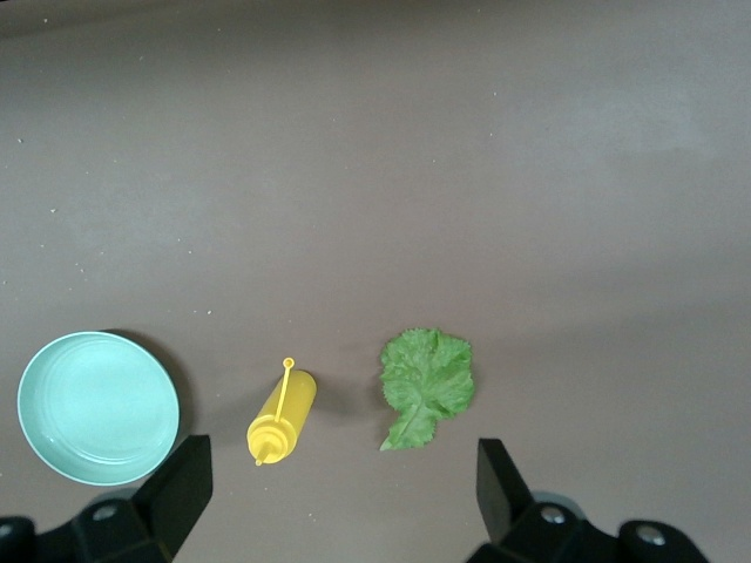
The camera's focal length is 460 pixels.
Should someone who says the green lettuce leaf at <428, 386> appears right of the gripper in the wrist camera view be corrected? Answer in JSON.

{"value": "no"}

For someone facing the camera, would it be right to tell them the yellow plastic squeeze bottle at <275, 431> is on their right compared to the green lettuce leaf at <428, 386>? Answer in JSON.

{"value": "yes"}

